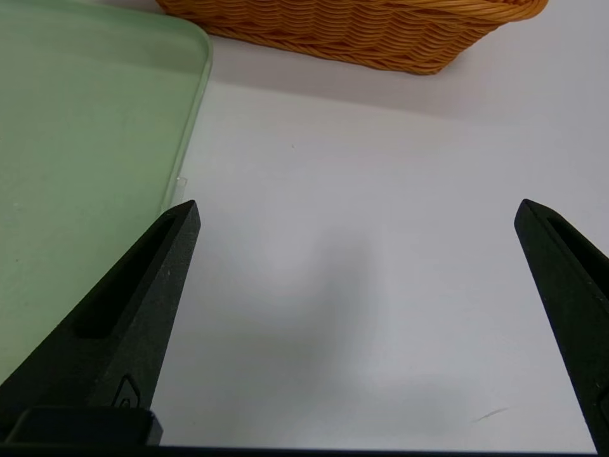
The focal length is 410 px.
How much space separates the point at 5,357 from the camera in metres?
0.21

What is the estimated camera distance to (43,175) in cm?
25.4

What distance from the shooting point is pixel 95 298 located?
8.2 centimetres

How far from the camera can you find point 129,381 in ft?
0.25

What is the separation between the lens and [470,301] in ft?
0.81

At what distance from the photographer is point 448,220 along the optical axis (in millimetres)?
271

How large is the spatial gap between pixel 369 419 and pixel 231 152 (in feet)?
0.60

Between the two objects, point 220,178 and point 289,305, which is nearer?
point 289,305

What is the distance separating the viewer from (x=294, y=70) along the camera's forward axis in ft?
1.04

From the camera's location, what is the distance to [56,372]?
0.217 ft

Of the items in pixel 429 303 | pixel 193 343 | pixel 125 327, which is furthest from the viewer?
pixel 429 303

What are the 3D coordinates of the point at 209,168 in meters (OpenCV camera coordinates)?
(-0.061, -0.039, 0.270)

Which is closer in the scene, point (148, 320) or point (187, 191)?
point (148, 320)

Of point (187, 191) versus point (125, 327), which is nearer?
point (125, 327)

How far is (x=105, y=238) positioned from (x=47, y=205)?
0.04 meters

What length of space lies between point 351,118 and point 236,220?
116 mm

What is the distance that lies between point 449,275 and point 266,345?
0.392ft

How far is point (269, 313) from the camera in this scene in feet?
0.76

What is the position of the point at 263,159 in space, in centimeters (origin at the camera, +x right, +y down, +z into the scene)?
(-2.7, -4.6, 27.7)

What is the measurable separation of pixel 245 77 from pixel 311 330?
19.2cm

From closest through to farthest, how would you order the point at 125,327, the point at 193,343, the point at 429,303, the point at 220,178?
the point at 125,327 → the point at 193,343 → the point at 429,303 → the point at 220,178

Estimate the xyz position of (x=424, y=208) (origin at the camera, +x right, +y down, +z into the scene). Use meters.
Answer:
(0.081, -0.013, 0.273)

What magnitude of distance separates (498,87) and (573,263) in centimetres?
28.9
